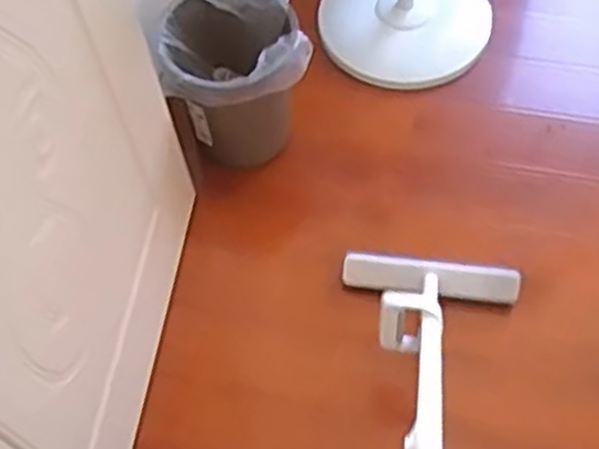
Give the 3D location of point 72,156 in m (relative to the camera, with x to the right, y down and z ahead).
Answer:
(-0.287, -0.084, 1.040)

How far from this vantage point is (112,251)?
1205mm

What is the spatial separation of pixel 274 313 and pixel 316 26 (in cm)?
71.6

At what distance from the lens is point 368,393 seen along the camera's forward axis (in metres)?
1.36

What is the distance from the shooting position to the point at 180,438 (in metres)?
1.38

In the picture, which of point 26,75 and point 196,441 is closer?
point 26,75

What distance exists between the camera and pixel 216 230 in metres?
1.59

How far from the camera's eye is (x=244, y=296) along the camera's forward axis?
1511mm

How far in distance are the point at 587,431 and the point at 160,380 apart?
29.74 inches

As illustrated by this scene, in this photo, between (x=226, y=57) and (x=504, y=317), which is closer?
(x=504, y=317)

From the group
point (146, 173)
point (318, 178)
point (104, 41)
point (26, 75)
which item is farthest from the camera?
point (318, 178)

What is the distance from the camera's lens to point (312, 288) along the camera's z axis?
1.50 metres

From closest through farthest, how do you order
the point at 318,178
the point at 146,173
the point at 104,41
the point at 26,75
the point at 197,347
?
the point at 26,75, the point at 104,41, the point at 146,173, the point at 197,347, the point at 318,178

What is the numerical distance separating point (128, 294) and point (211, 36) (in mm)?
554

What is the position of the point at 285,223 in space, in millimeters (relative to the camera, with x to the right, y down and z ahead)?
(-27, 0, 1590)

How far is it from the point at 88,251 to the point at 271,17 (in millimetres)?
657

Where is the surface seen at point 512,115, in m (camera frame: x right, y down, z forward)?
(0.468, -0.239, 1.778)

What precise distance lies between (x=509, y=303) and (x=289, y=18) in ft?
2.16

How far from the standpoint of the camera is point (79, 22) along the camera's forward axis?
3.358 ft

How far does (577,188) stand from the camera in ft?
5.26

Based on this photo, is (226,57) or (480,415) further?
(226,57)

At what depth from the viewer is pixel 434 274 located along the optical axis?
1463 mm

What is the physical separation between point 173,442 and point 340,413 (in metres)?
0.30
